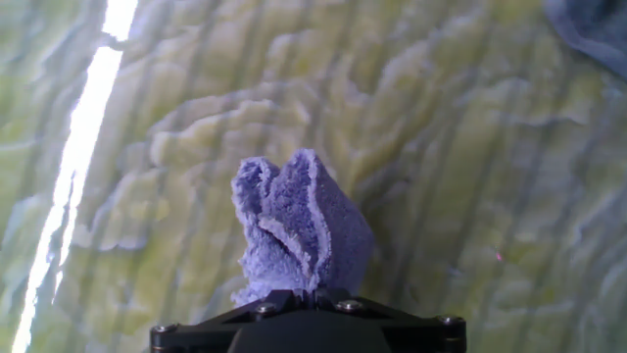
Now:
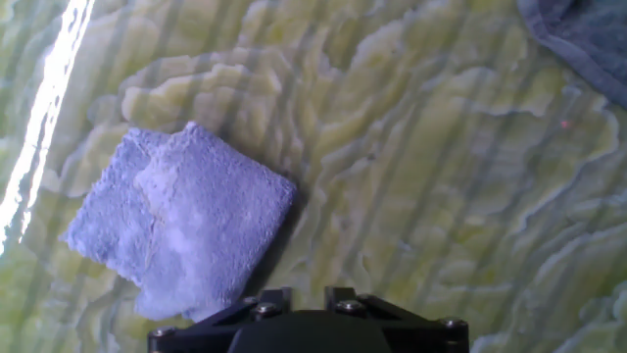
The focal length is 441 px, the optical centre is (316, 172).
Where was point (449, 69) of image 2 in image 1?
[480, 83]
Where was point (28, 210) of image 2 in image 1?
[60, 268]
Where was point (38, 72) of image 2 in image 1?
[67, 126]
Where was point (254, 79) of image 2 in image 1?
[281, 113]
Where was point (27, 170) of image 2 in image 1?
[58, 226]
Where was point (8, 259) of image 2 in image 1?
[41, 323]
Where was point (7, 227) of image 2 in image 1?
[39, 289]
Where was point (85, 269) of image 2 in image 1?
[121, 326]
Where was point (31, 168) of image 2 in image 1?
[62, 224]
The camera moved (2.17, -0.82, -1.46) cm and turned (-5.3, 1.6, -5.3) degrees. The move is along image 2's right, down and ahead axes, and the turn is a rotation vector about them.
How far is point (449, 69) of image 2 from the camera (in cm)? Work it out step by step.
Match in image 1: (480, 83)
Lens distortion: small
Corrected for the turn = (480, 83) rotated by (5.3, -1.6, 5.3) degrees = (479, 56)
Shift in x = 479 - 449 = 30 px
Pixels from centre = 479 - 316 = 163 px
Depth = (focal length * move right - pixels from centre * move ahead) / shift = (441 * 2.17 - 163 * (-1.46)) / 30 = (956.97 - (-237.98)) / 30 = 1194.95 / 30 = 39.8 cm
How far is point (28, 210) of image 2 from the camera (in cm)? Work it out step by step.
Match in image 1: (60, 268)
Lens distortion: small
Corrected for the turn = (60, 268) rotated by (5.3, -1.6, 5.3) degrees = (41, 203)
Shift in x = 41 - 28 = 13 px
Pixels from centre = 41 - 316 = -275 px
Depth = (focal length * move right - pixels from centre * move ahead) / shift = (441 * 2.17 - (-275) * (-1.46)) / 13 = (956.97 - 401.5) / 13 = 555.47 / 13 = 42.7 cm
